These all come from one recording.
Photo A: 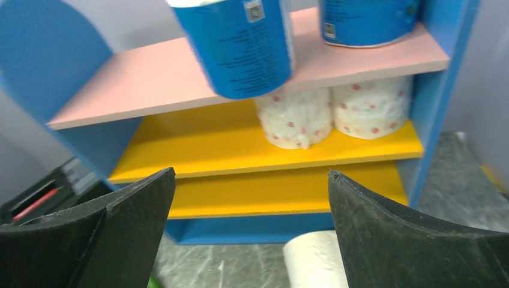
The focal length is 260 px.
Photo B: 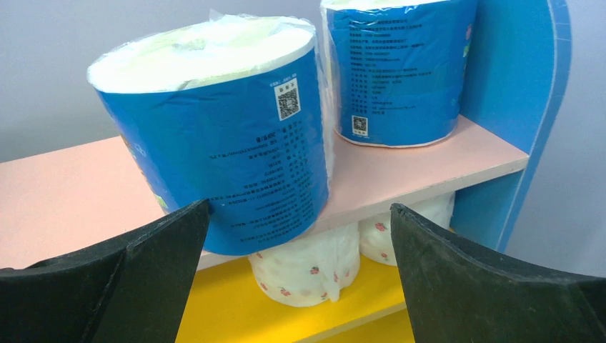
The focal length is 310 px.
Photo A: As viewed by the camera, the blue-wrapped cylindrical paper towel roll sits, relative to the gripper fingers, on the right.
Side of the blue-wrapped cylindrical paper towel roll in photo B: left.
